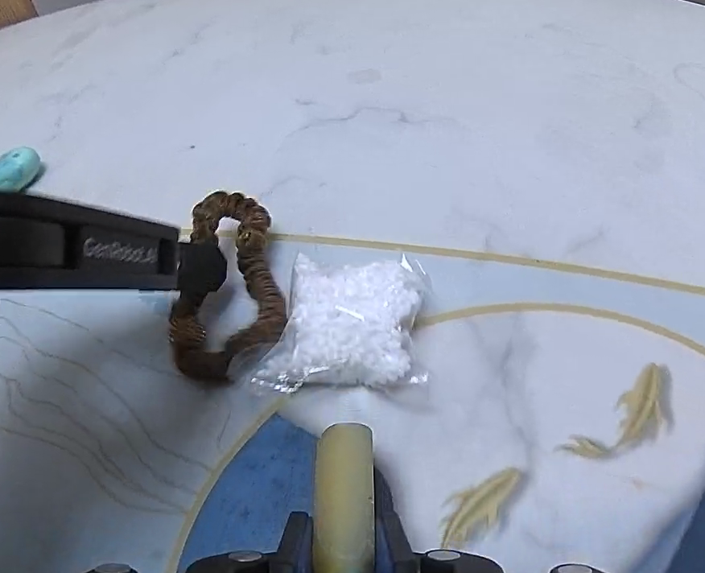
Q1. Is the spot at column 316, row 234 further back in the scene than the spot at column 682, row 22? True or false?
A1. false

Q2. Is the spot at column 461, row 272 further back in the scene than the spot at column 436, row 23? True or false?
A2. false

Q3. Is the spot at column 11, row 381 further back in the scene than the spot at column 513, row 394? True or false?
A3. true

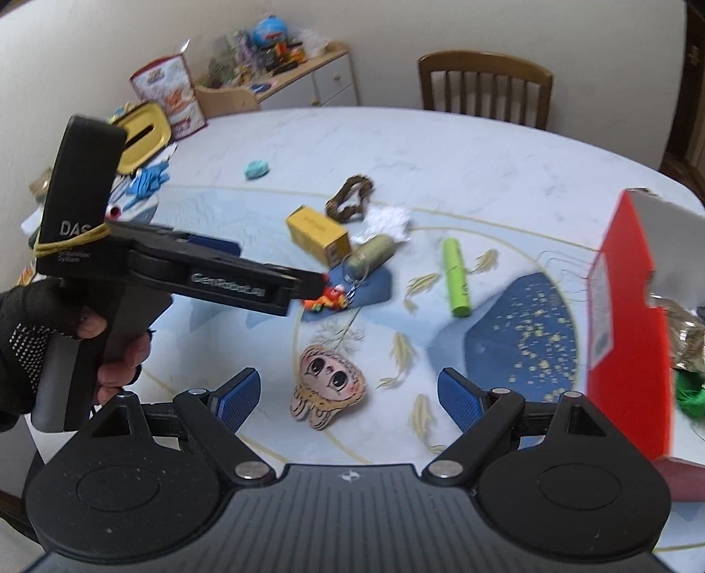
Q4. Is the spot at column 374, row 238 further back in the scene than the spot at column 584, row 336? True or false?
A4. true

Q5. Is the spot at column 361, row 134 further back in the scene than the spot at column 219, row 66? True or false?
A5. false

Q6. Is the spot at column 415, row 230 further back in the scene than the spot at column 102, row 297? True or false?
A6. true

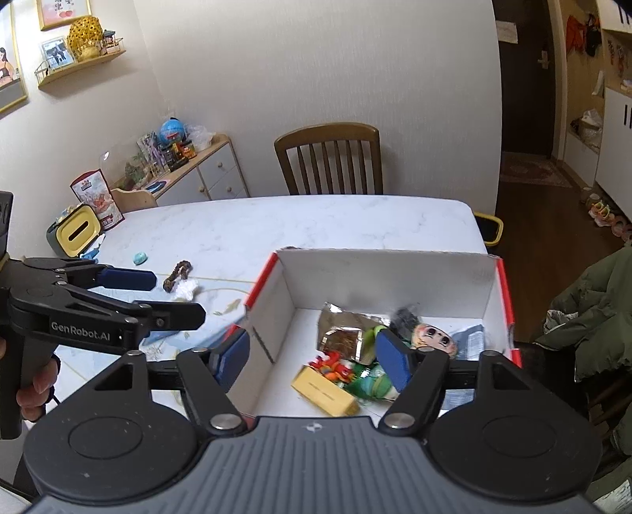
Q7. Is the spot at column 273, row 378 further back in the scene than the spot at column 282, row 29? True or false?
A7. false

Q8. Is the spot at column 135, row 210 further back in the scene than the spot at column 523, row 158? True or false?
A8. false

Q9. Is the spot at column 62, row 285 further back in the scene than the spot at column 390, row 167? True or false?
A9. false

